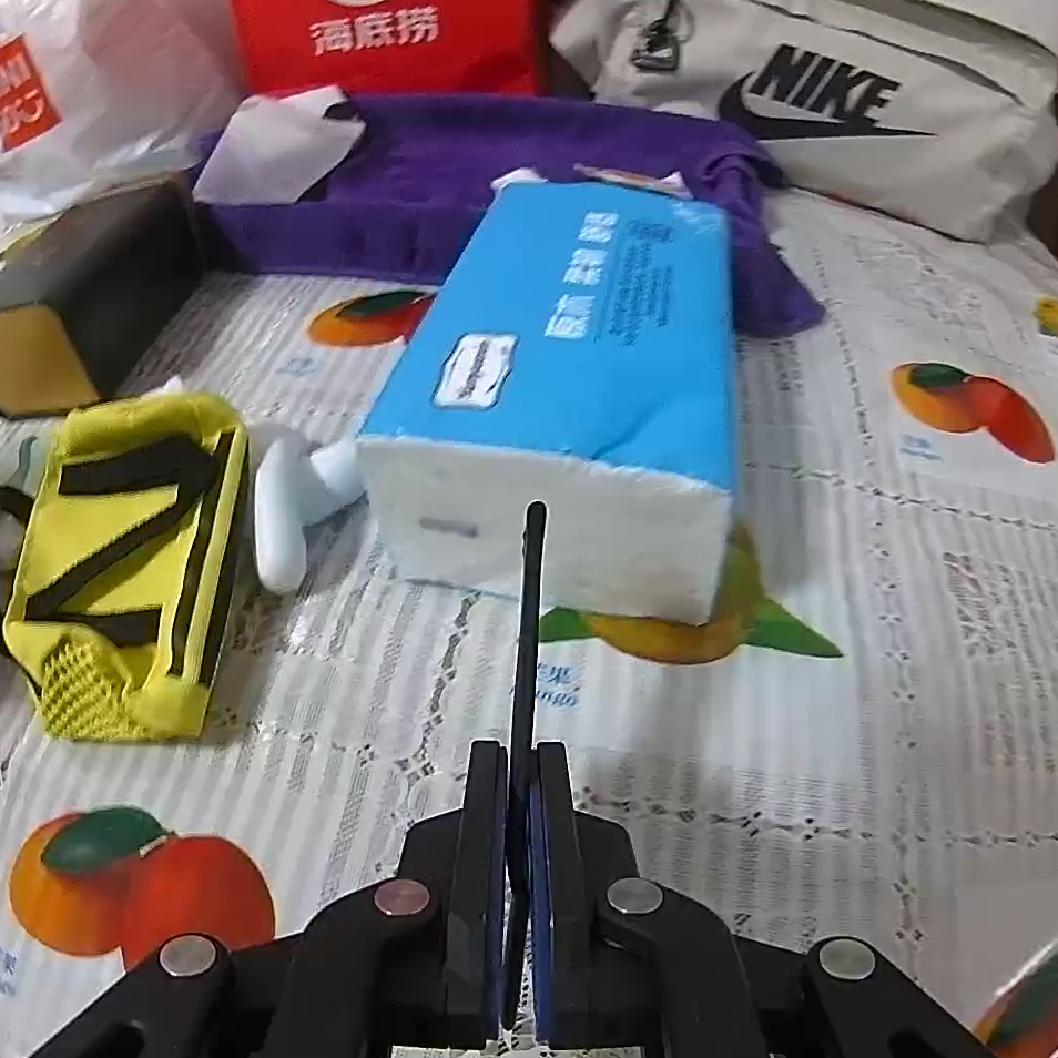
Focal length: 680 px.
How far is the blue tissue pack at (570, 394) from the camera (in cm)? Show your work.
True span ≈ 8.5 cm
Edges: (390, 372), (737, 415)
Span in the image = √((737 − 390)² + (415 − 372)²) = 350 px
Depth = focal length × true span / span in the image = 680 × 8.5 / 350 = 16.5 cm
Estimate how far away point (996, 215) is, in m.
0.339
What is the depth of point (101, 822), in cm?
15.1
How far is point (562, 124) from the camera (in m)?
0.382
